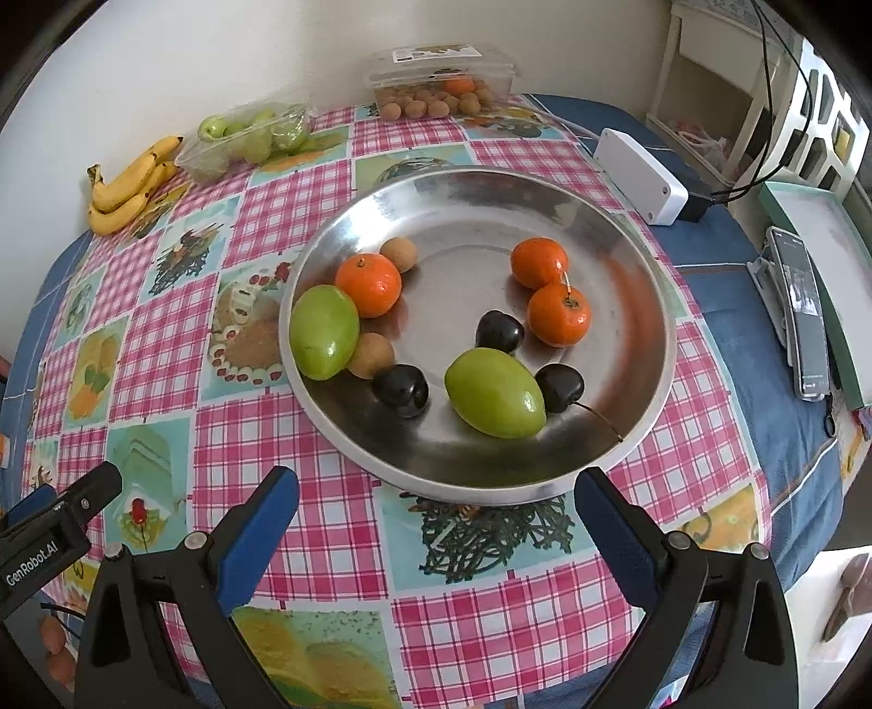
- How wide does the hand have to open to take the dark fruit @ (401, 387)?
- roughly 0.028 metres
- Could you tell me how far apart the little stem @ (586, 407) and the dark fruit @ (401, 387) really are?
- roughly 0.100 metres
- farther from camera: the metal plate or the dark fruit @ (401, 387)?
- the metal plate
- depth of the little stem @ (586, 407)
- roughly 0.169 metres
